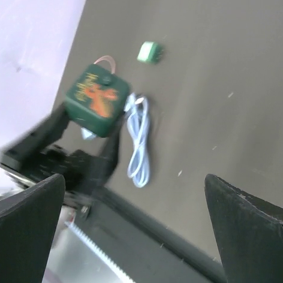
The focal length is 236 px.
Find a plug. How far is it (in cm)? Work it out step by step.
Pixel: (150, 52)
Opposite edges: (146, 63), (154, 42)
Size in pixels = √((154 − 146)² + (63 − 42)²) = 22 px
True size ≈ 5.1 cm
Distance = focal length × true size ÷ size in pixels = 236 × 5.1 ÷ 22 = 54.7 cm
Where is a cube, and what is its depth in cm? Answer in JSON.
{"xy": [97, 100], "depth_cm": 24.8}
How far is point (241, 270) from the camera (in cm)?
9.6
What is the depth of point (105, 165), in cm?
26.1
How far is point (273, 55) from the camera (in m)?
0.415
